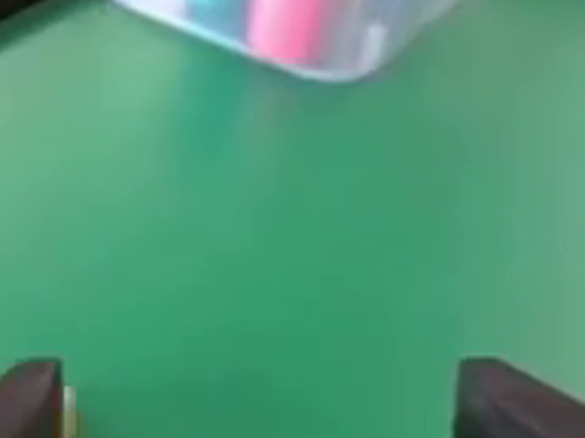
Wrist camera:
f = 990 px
How far from the camera would you say the spot at (38,354) is? I need it in cm. Answer in JSON. Answer: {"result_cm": 25.6}
Looking at this photo, what's the depth of the spot at (504,409)? I need it in cm. Answer in JSON. Answer: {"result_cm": 9.5}
Estimate how far from the lens the spot at (528,244) is. I need it in cm. Answer in JSON. Answer: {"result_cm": 32.2}
Say how far the spot at (565,223) is from the spot at (562,415). I need it in cm. Answer in JSON. Answer: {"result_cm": 24.9}
How far off is the spot at (565,223) from whoever took this picture? I need it in cm. Answer in JSON. Answer: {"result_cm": 33.3}
I'm wondering how far the spot at (38,354) is from the spot at (528,244). I need it in cm. Answer in JSON. Answer: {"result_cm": 15.8}
What depth does the camera see the spot at (245,162) at? I need it in cm. Answer in JSON. Answer: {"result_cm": 33.8}
